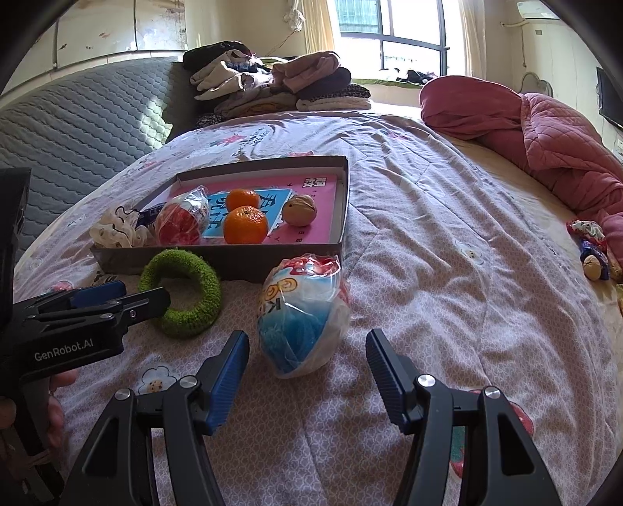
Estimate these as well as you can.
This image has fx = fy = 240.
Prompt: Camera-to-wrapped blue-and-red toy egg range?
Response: Approx. 4.0 inches

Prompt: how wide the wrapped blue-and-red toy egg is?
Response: Approx. 1.8 inches

